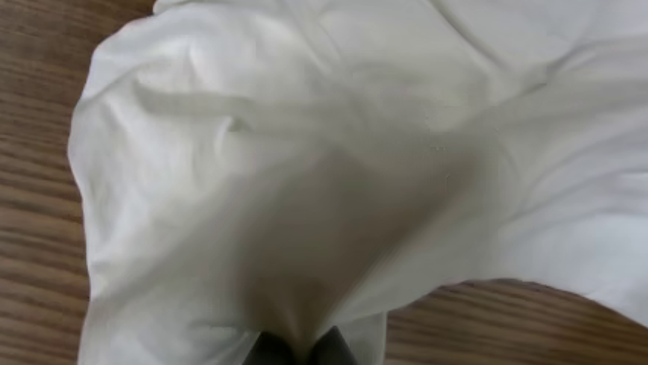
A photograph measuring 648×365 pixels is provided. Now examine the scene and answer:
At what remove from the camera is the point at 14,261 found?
17.7 centimetres

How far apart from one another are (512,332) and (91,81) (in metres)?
0.242

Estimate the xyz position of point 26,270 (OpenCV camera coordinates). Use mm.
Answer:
(-111, 33, 179)

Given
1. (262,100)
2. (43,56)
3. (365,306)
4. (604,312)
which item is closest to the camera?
(43,56)

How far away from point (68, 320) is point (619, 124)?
27.2 cm

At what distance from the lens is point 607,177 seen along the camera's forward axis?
262 mm

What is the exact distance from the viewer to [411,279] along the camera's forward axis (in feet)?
0.789

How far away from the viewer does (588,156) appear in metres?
0.253

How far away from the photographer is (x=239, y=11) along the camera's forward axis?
181 mm

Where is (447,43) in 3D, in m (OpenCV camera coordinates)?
(0.053, -0.061, 0.213)

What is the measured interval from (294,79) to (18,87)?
0.099 meters

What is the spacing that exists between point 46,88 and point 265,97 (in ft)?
0.259

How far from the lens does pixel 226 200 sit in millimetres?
190

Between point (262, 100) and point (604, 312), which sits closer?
point (262, 100)

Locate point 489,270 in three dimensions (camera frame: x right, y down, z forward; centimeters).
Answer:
(8.5, 4.5, 25.7)

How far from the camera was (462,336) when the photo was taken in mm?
261

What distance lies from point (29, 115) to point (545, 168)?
0.228 meters

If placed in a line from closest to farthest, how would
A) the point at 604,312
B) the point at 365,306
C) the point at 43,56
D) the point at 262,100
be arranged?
the point at 43,56 → the point at 262,100 → the point at 365,306 → the point at 604,312

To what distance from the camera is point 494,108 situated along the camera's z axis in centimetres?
23.0

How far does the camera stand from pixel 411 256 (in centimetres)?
23.7

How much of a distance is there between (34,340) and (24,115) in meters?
0.087

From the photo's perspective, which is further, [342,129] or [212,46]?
[342,129]

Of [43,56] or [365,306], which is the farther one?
[365,306]
